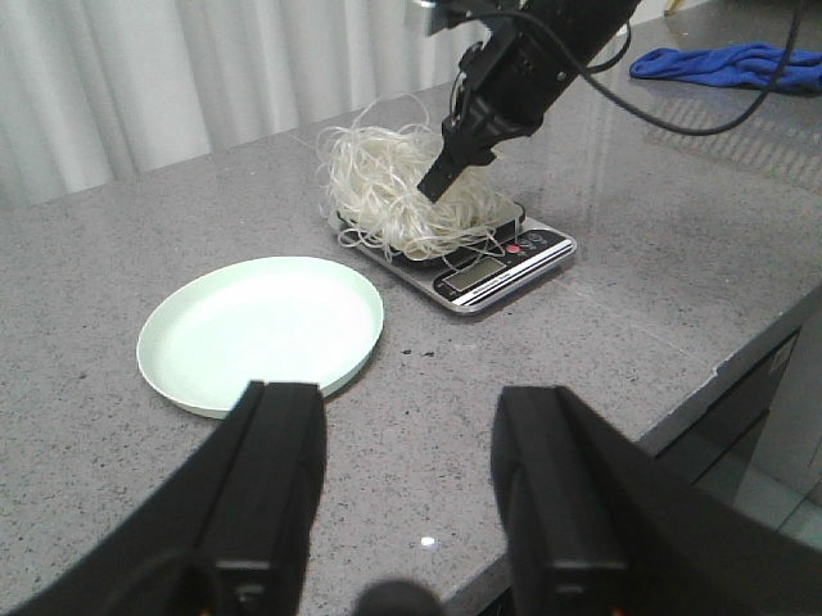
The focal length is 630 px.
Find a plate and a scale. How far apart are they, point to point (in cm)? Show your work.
Plate: pixel (287, 320), depth ≈ 50.8 cm
Scale: pixel (469, 281), depth ≈ 51.0 cm
Offset across the image ≈ 15.1 cm
Depth offset = 51.0 - 50.8 = 0.2 cm
Distance = √(offset across the image² + depth offset²) = √(15.1² + 0.2²) = 15.1 cm
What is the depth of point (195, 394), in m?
0.437
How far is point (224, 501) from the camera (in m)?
0.083
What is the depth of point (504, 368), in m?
0.455
